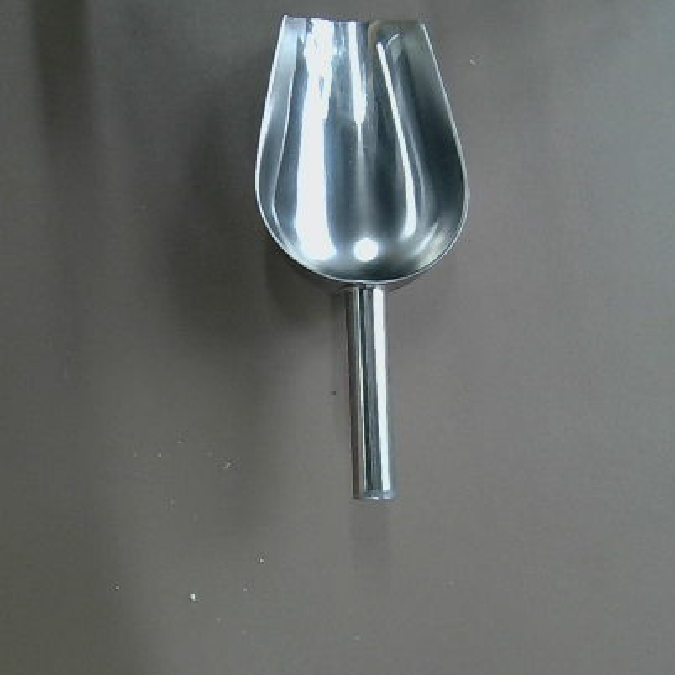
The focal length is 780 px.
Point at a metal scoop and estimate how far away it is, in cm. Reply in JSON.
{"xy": [363, 195], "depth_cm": 36.3}
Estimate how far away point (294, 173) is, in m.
0.36
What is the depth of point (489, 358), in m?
0.39
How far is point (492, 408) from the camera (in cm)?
39.0
